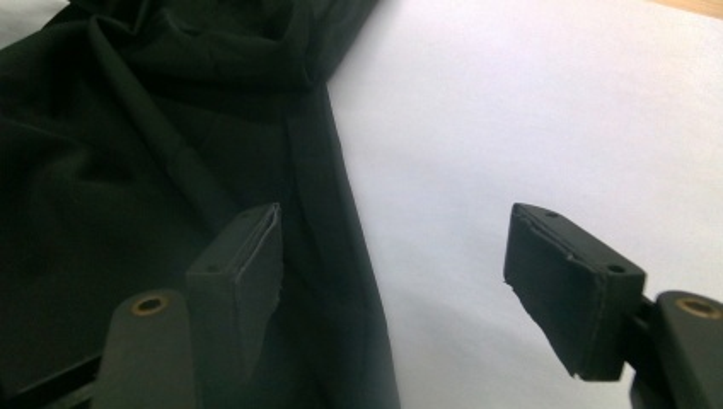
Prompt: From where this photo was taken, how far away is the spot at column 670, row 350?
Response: 2.2 inches

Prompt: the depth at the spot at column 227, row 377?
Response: 2.4 inches

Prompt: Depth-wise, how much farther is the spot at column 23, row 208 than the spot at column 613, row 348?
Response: 3.7 inches

